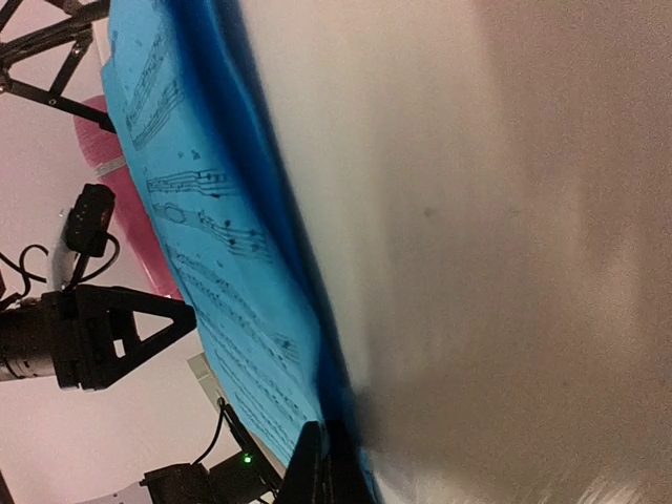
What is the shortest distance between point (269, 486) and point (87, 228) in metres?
0.343

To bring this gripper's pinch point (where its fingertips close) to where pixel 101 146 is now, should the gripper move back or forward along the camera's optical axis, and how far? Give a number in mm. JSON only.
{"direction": "forward", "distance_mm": 164}

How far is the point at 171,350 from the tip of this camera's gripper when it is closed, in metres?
0.461

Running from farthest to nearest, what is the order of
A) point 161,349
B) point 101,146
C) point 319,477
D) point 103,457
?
point 103,457 → point 101,146 → point 161,349 → point 319,477

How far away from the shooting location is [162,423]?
50.2 cm

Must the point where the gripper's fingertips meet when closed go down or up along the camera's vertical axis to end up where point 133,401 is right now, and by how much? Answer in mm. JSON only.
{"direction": "down", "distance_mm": 175}

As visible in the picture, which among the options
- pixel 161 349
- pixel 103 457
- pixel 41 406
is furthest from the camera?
pixel 103 457

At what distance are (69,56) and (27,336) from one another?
0.621ft

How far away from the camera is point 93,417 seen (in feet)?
1.399

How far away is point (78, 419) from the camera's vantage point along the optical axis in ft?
1.349

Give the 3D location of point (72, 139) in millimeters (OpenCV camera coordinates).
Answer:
(-291, -129, 326)

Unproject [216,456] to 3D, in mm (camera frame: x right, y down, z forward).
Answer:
(-195, 355, 542)

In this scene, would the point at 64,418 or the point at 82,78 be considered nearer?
the point at 82,78

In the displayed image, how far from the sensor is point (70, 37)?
14.5cm

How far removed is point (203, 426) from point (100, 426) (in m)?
0.180

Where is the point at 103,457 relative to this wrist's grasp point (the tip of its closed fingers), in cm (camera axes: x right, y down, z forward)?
(-37.1, 28.6, 35.6)

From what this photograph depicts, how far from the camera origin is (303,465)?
69mm

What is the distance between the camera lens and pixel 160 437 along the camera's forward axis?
0.505 m

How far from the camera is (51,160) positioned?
1.041 feet

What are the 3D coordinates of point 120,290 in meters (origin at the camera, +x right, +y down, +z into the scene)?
(-0.138, 0.025, 0.210)

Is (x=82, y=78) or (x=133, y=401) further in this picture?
(x=133, y=401)

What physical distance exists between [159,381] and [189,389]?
5.4 cm

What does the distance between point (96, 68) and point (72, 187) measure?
0.140 m

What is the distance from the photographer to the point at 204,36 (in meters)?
0.068

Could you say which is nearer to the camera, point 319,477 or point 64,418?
point 319,477

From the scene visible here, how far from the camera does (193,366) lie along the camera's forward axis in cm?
51.2

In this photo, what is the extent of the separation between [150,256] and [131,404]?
0.305 metres
